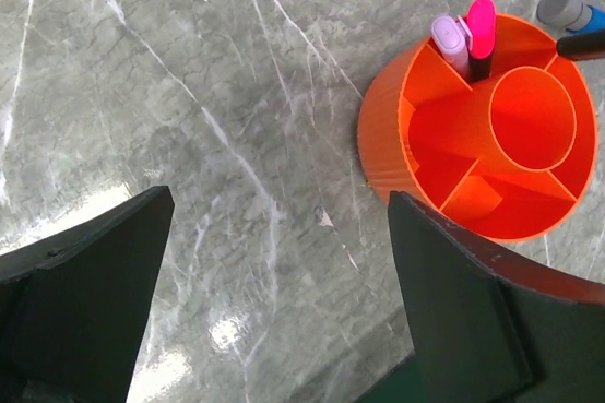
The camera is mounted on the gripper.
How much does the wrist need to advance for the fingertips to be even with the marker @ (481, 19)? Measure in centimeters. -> 13.1
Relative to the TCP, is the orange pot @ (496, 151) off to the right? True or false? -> True
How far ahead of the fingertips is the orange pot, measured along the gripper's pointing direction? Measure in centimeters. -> 7.3
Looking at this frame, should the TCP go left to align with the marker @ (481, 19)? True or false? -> False
